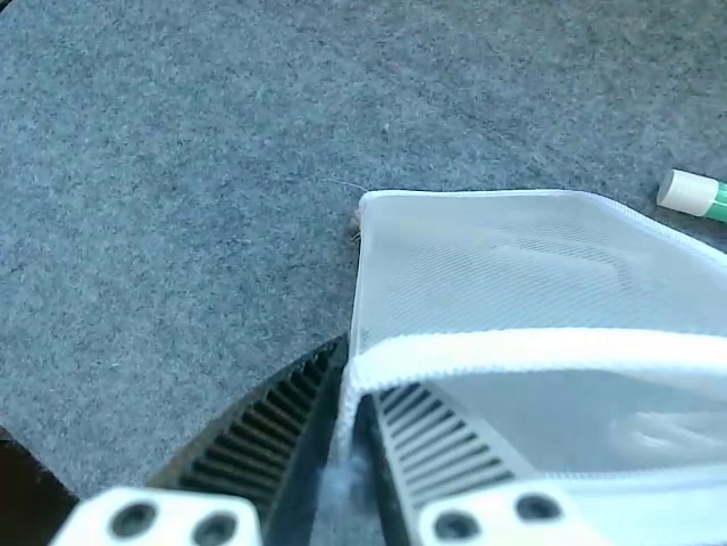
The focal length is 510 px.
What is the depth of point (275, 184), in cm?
31.5
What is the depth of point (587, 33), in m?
0.32
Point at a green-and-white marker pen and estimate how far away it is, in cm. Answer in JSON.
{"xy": [695, 195], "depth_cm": 26.4}
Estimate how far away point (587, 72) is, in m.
0.31
